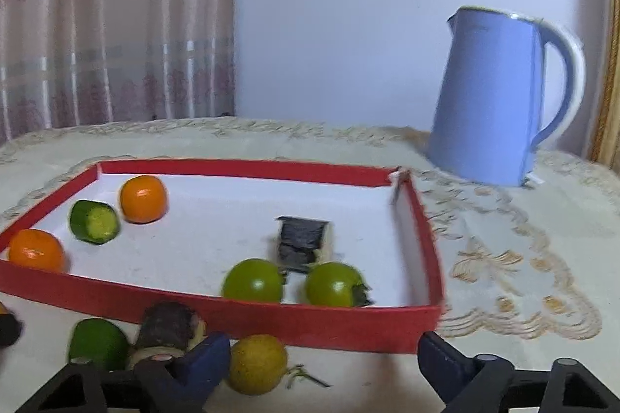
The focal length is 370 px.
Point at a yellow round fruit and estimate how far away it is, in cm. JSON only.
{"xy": [257, 363], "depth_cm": 15.5}
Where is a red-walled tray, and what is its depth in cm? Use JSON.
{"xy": [205, 189], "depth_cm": 33.9}
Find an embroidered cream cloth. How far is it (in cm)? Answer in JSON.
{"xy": [569, 265], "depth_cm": 27.8}
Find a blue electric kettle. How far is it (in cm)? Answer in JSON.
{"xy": [484, 138], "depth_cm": 41.6}
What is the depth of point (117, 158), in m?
0.448
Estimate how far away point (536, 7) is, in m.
0.697
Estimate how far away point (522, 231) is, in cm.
32.4
